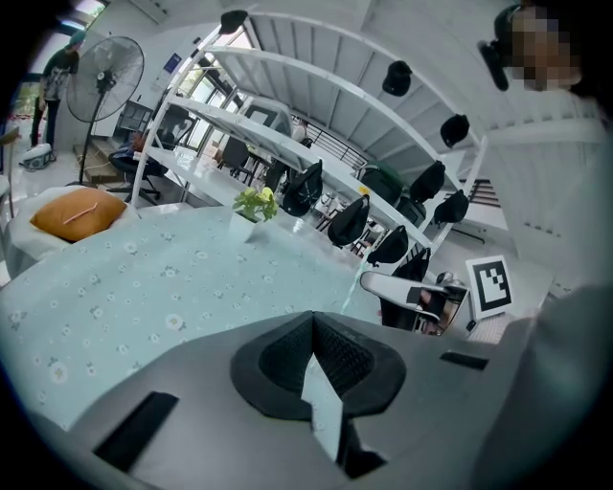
Q1. Find the distance between the point at (178, 224) and the camera.
A1. 265 mm.

Q2. How big is the depth gap between the point at (227, 157) and the point at (211, 337)?
A2. 1706 mm.

Q3. Depth difference? the point at (235, 303) vs. the point at (325, 346).
A3. 119 mm.

Q4. please estimate depth for the point at (386, 233)
A4. 1246 mm.

Q5. distance camera the point at (261, 291)
A5. 268 mm.

